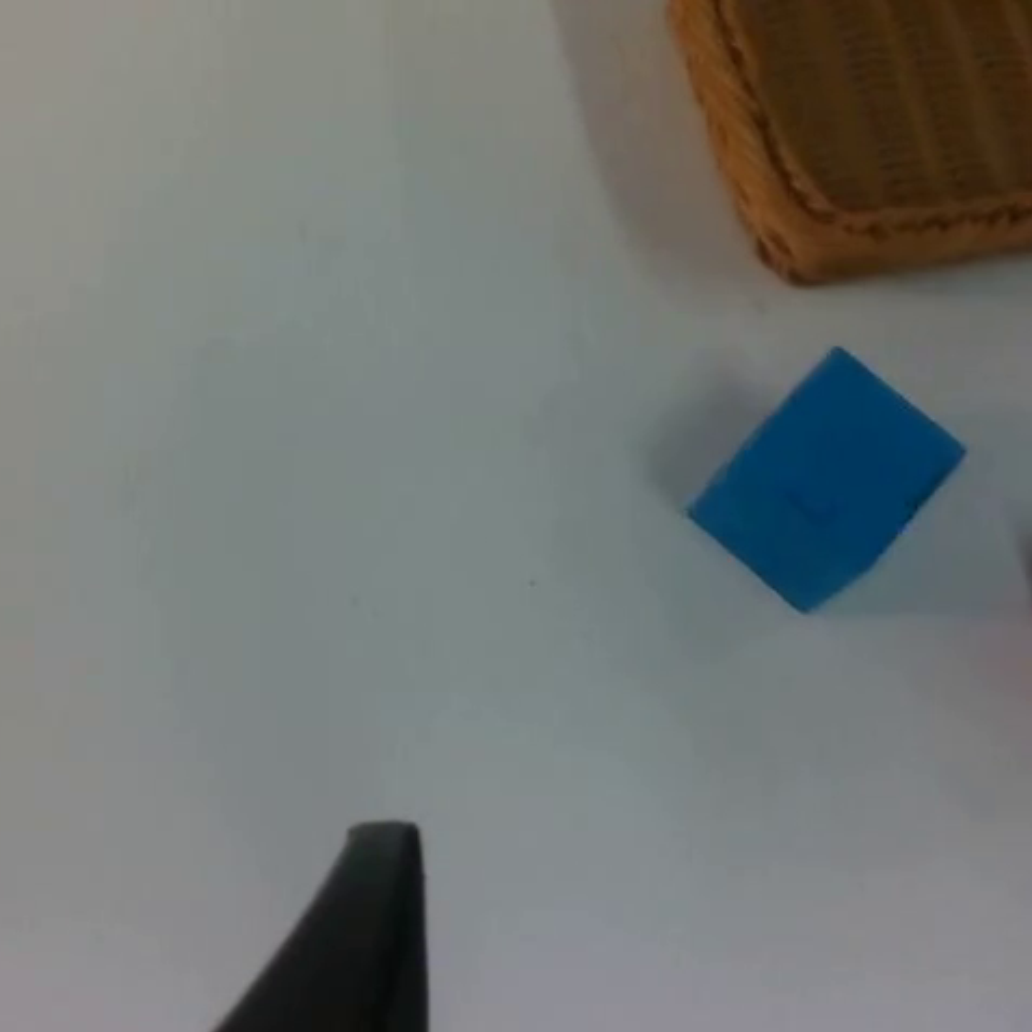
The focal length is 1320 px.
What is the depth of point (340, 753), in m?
0.371
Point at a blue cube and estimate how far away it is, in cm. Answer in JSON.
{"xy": [831, 477], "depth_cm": 36.5}
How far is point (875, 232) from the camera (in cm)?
39.5
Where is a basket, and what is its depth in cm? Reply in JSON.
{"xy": [890, 135], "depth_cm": 46.3}
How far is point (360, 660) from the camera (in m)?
0.381
